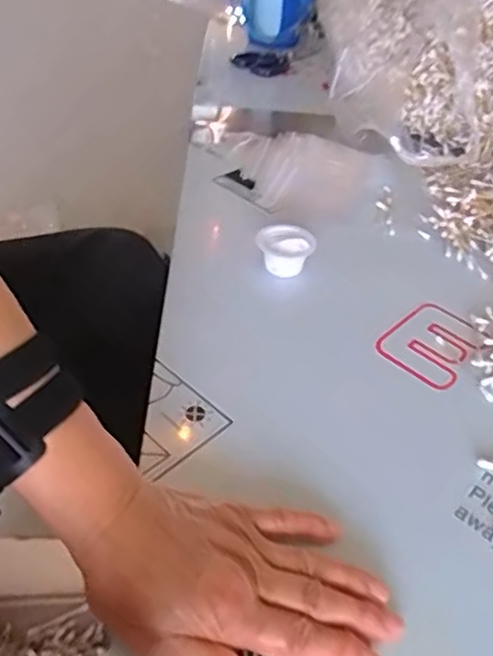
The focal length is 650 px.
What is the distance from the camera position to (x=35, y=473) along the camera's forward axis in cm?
34.2

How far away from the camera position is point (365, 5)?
0.81 meters

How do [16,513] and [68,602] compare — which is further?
[68,602]

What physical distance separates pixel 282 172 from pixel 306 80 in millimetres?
348

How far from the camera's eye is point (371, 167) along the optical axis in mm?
735

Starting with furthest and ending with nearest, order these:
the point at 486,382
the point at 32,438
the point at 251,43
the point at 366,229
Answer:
the point at 251,43
the point at 366,229
the point at 486,382
the point at 32,438

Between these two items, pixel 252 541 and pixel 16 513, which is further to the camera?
pixel 16 513

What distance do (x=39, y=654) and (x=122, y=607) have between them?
0.49 m

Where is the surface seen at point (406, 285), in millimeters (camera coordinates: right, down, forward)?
(150, -40, 598)

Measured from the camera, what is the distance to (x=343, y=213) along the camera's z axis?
68.5 cm

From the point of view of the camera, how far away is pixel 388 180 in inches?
28.26

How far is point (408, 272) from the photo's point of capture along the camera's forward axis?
0.62 metres

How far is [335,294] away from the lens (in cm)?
59.7

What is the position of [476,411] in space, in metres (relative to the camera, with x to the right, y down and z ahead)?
(0.173, 0.061, 0.485)

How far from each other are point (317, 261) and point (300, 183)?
132 millimetres

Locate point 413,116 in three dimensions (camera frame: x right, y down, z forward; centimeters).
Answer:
(21.3, -27.0, 78.9)

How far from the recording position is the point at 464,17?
0.67m

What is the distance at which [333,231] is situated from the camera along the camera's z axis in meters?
0.66

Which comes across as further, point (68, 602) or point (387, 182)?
point (68, 602)

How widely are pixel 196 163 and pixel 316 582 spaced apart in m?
0.52

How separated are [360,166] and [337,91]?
0.13 meters

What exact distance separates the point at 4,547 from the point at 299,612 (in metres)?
0.48

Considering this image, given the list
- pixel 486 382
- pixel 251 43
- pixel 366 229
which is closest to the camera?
pixel 486 382
